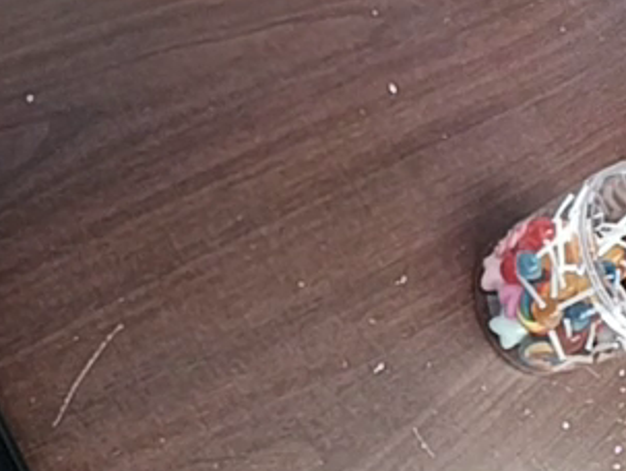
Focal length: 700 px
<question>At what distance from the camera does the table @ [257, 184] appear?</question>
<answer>13.7 inches</answer>
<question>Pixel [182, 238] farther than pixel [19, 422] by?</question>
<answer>2.0 inches</answer>
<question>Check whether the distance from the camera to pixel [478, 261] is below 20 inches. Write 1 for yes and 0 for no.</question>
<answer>1</answer>
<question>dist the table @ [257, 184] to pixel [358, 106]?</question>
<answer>3.1 inches</answer>
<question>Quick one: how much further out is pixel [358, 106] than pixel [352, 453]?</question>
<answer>2.5 inches</answer>
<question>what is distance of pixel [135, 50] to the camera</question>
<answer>13.8 inches</answer>
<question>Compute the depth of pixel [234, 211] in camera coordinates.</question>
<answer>13.4 inches</answer>
